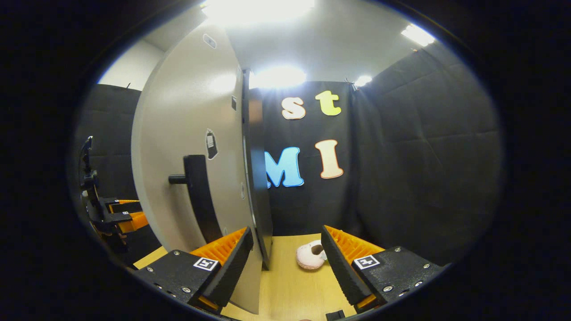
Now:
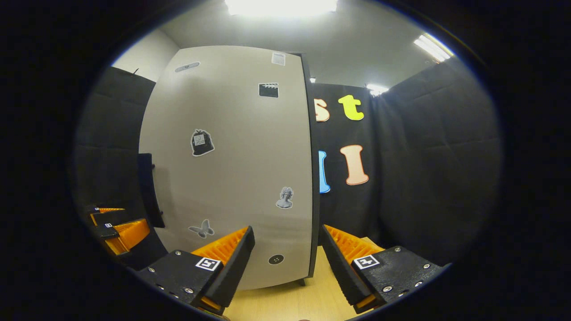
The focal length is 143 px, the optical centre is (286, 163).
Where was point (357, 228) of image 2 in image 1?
[333, 222]
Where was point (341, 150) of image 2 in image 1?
[316, 145]
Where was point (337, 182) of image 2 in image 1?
[311, 175]
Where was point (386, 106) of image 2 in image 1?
[364, 100]
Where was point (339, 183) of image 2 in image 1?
[313, 177]
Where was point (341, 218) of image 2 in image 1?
[317, 210]
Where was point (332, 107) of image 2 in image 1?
[309, 104]
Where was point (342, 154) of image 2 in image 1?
[317, 149]
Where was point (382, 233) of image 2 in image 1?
[362, 228]
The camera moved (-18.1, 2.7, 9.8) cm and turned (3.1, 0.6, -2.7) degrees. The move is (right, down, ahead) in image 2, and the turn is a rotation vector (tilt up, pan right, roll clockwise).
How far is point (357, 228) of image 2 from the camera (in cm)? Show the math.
In image 1: (333, 222)
Lens distortion: too large to triangulate
Estimated depth ≈ 82.7 cm
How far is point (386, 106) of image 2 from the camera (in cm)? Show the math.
In image 1: (364, 100)
Lens distortion: too large to triangulate
Estimated depth ≈ 92.1 cm
